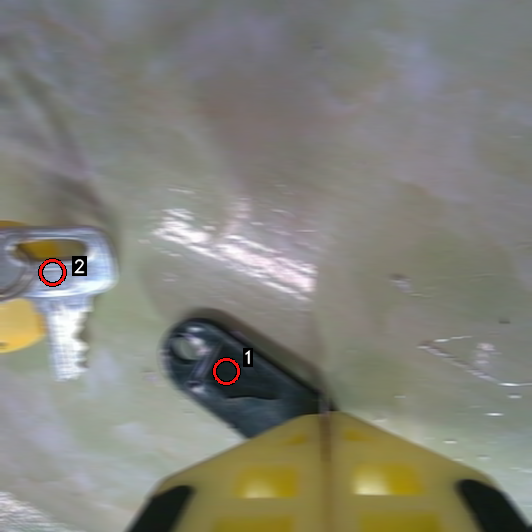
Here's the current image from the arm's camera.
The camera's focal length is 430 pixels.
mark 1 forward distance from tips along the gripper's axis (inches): 0.6
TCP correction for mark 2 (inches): 2.5 to the left; 1.2 up
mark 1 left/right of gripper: left
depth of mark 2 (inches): 3.9
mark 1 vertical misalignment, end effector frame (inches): 0.2 up
